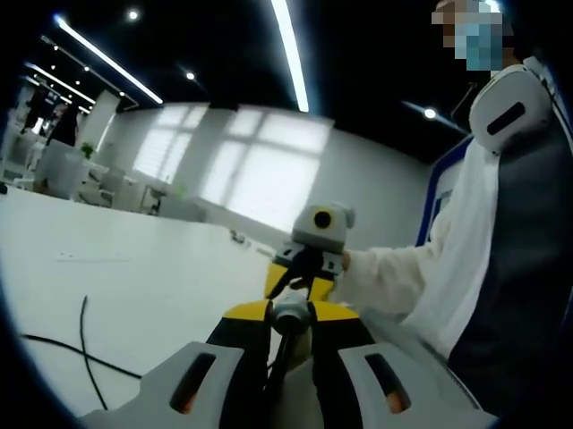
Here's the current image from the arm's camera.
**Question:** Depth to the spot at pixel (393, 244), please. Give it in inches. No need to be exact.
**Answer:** 88

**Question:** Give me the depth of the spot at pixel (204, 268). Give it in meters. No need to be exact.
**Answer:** 0.72

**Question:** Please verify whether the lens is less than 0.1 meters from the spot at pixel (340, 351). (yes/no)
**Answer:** yes

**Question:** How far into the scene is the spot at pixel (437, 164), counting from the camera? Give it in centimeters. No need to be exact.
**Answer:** 210

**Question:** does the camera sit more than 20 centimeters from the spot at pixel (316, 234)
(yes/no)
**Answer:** yes

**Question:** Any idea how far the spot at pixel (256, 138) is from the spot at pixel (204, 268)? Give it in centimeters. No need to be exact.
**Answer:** 236

